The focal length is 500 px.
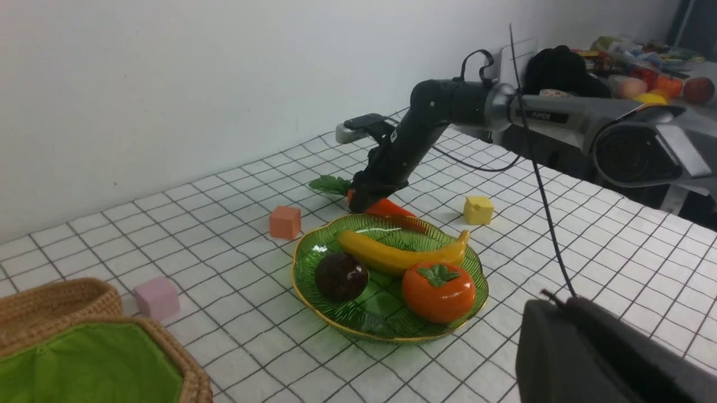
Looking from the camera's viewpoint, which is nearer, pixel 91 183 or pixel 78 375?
pixel 78 375

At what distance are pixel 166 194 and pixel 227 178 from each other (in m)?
0.110

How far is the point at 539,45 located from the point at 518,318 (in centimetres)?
112.8

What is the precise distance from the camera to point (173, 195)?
841 mm

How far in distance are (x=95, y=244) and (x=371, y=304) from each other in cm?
39.8

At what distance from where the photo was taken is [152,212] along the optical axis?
0.789m

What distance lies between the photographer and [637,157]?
488 millimetres

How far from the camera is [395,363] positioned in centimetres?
57.4

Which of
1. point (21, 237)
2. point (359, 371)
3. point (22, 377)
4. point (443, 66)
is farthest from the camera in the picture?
point (443, 66)

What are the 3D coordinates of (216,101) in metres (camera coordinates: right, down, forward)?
(-0.238, -0.174, 0.826)

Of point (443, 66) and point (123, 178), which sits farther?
point (443, 66)

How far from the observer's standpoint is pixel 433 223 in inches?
32.77

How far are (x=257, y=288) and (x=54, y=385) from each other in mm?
270

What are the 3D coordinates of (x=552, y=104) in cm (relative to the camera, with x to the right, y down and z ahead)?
(21.1, -11.5, 56.4)

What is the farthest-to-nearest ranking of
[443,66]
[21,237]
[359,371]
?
[443,66] > [21,237] > [359,371]

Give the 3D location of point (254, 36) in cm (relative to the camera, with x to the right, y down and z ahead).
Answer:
(-17.4, -27.4, 81.3)

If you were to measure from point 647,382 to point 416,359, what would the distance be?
518mm

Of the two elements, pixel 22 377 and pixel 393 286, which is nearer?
pixel 22 377

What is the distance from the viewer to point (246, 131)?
35.59 inches

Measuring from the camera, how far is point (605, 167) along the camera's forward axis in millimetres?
511

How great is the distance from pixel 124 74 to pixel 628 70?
1521mm

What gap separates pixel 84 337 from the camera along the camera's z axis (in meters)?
0.416

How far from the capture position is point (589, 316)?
104 millimetres
